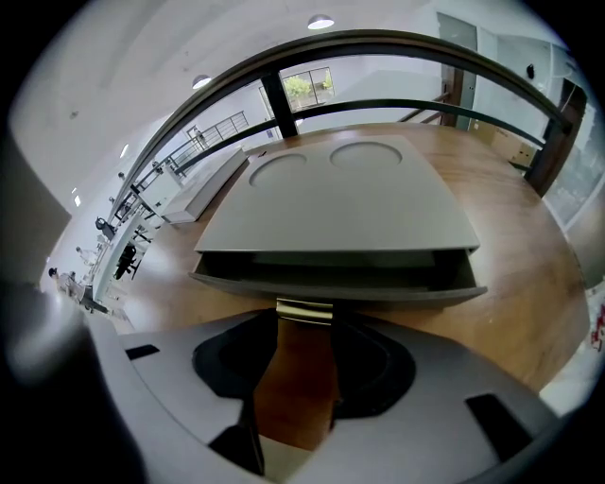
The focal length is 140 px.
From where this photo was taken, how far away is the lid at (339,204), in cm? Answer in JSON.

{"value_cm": 10.3}

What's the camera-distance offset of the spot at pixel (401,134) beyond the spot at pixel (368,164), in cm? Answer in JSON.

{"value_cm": 13.1}

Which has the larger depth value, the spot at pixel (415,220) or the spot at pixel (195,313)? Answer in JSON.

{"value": "spot at pixel (195,313)"}

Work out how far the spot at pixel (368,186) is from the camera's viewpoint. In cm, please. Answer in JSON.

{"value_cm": 10.6}

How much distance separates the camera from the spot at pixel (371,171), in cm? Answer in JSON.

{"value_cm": 11.7}

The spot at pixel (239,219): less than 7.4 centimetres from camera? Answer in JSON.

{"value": false}

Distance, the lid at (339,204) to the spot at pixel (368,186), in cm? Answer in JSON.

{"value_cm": 3.1}

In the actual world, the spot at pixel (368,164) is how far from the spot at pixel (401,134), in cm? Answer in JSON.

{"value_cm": 28.5}

